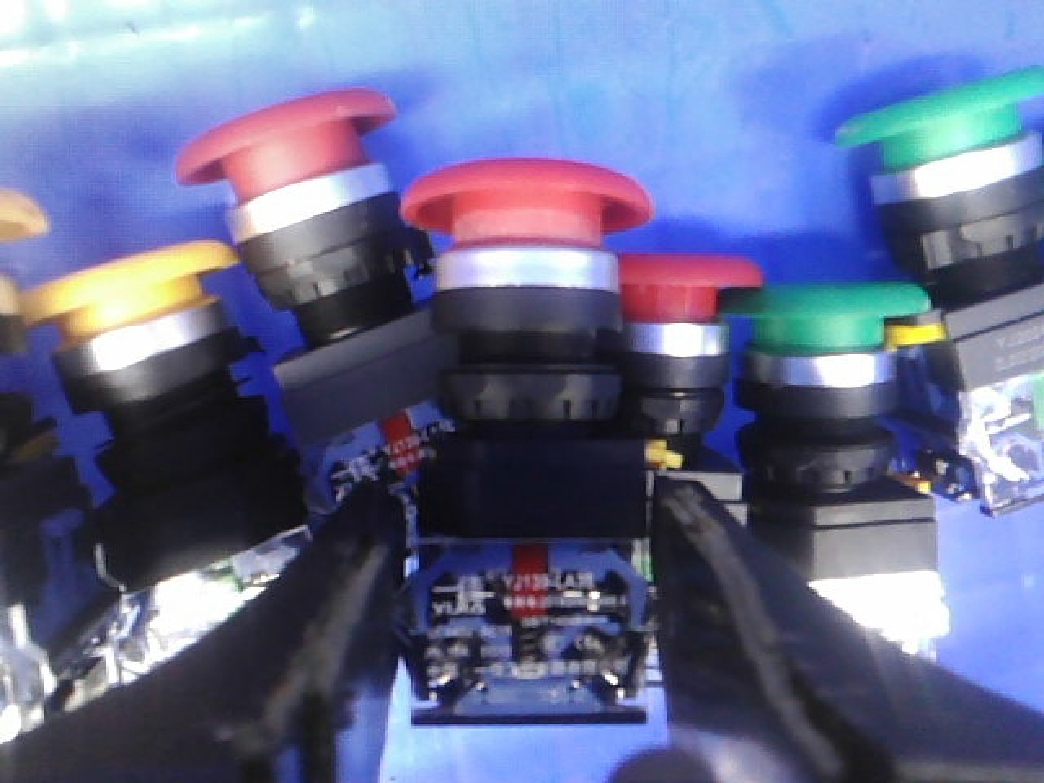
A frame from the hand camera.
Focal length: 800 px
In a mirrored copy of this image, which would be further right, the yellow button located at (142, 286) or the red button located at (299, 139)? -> the yellow button
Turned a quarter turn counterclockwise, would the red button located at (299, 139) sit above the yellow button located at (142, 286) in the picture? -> yes
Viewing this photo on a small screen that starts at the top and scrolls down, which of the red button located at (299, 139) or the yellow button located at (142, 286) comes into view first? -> the red button
